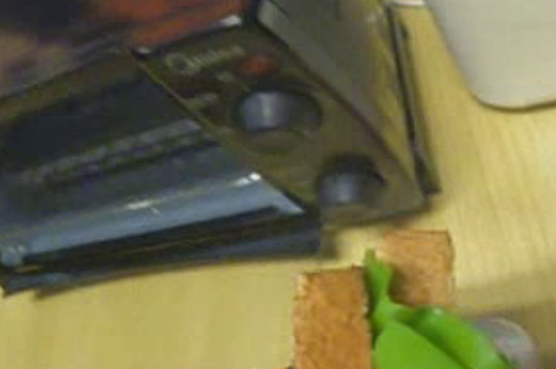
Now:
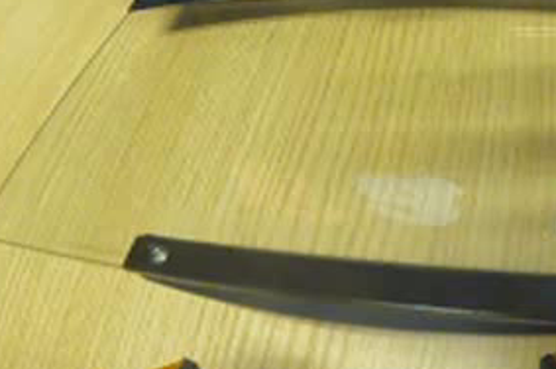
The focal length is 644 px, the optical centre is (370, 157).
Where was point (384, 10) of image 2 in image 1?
[128, 285]
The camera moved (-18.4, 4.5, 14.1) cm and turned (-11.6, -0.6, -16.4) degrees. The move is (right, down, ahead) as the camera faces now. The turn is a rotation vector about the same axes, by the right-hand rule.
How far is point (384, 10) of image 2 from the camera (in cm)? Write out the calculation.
Match in image 1: (128, 285)
Lens distortion: too large to triangulate
Estimated depth ≈ 29.4 cm
